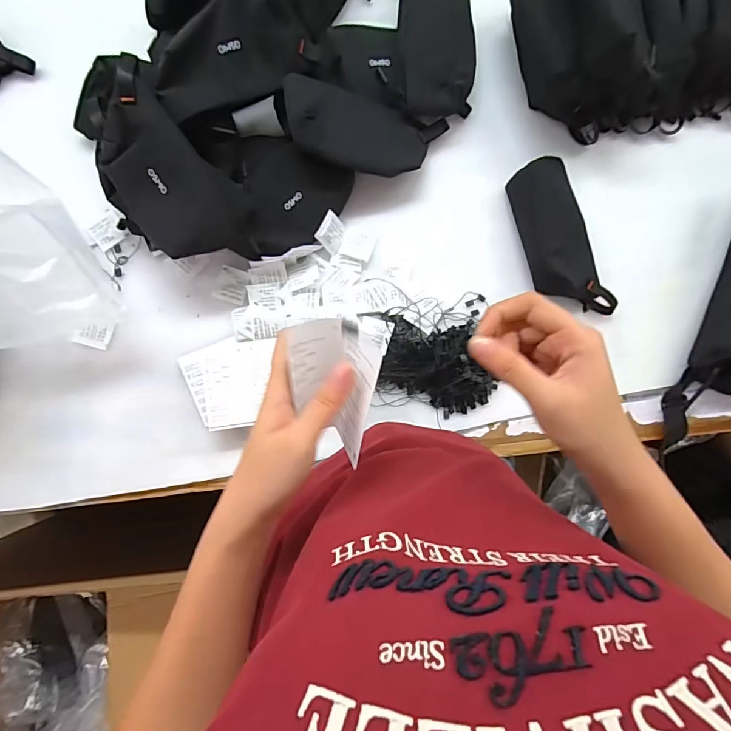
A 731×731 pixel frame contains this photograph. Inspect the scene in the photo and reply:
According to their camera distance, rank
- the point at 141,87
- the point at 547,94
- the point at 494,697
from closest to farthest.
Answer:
the point at 494,697 → the point at 141,87 → the point at 547,94

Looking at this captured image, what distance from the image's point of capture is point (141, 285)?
21.41 inches

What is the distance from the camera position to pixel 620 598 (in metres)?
0.193

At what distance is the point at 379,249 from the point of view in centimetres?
56.1

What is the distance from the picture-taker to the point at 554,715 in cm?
15.6

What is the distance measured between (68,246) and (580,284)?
57.8cm

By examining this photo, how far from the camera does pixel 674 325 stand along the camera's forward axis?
57.9 centimetres

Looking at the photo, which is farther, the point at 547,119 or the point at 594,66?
the point at 547,119

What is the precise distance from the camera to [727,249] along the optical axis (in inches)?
23.01

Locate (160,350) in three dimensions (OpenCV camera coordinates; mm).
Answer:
(-254, -18, 538)

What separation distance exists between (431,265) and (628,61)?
0.300 m

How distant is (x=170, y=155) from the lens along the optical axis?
1.500ft

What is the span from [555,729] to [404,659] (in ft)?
0.183

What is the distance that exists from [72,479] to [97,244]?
0.942 ft

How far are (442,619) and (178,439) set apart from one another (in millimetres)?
445

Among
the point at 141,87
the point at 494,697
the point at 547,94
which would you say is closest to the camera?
the point at 494,697

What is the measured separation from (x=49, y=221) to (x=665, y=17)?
74.3cm

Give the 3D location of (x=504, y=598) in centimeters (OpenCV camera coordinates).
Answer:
(6.3, 10.6, 19.6)

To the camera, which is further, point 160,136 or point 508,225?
point 508,225

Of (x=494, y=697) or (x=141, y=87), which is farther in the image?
(x=141, y=87)

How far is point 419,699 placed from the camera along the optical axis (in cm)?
15.8

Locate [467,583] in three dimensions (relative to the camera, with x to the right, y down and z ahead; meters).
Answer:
(0.048, 0.103, 0.205)

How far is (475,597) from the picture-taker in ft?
0.640
